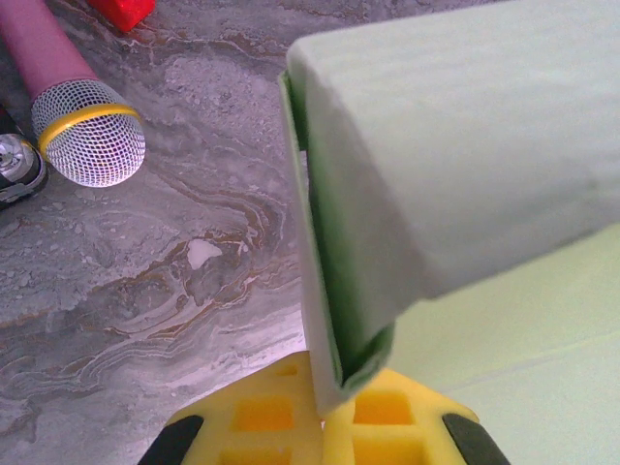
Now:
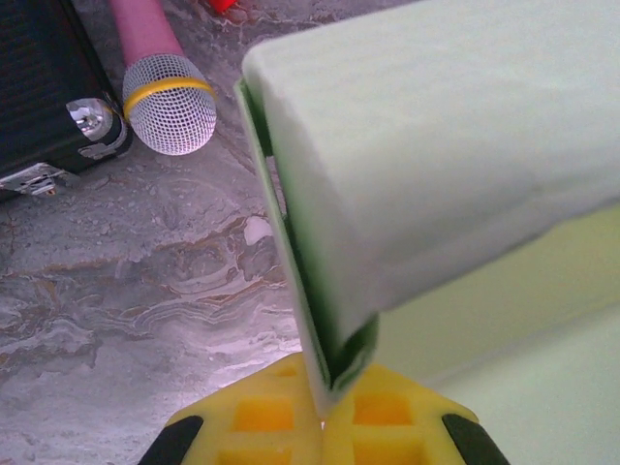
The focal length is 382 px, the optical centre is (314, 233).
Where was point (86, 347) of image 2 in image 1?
[21, 420]
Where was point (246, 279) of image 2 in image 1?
[197, 304]
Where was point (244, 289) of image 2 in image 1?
[197, 314]
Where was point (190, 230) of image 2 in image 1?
[128, 264]
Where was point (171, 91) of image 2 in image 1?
[98, 119]
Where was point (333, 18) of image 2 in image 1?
[243, 37]
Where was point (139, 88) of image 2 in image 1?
[60, 119]
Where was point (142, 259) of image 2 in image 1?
[77, 305]
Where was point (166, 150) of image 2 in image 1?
[93, 183]
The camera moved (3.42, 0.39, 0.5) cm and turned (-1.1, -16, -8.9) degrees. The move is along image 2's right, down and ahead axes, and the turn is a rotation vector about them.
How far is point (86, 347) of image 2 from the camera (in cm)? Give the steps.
Same point in image 1: (21, 420)
Lens distortion: small
Without the rotation = (21, 420) rotated by (1.1, 16, 8.9) degrees = (145, 351)
Disparity in x = 145 - 86 = 59 px
Pixels from centre = 145 - 314 = -169 px
Depth = (focal length * move right - pixels from centre * move ahead) / disparity = (382 * 3.42 - (-169) * 0.5) / 59 = (1306.44 - (-84.5)) / 59 = 1390.94 / 59 = 23.6 cm
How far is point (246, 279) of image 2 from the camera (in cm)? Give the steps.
Same point in image 1: (197, 304)
Lens distortion: small
Without the rotation = (197, 304) rotated by (1.1, 16, 8.9) degrees = (299, 283)
Disparity in x = 299 - 246 = 53 px
Pixels from centre = 299 - 314 = -15 px
Depth = (focal length * move right - pixels from centre * move ahead) / disparity = (382 * 3.42 - (-15) * 0.5) / 53 = (1306.44 - (-7.5)) / 53 = 1313.94 / 53 = 24.8 cm
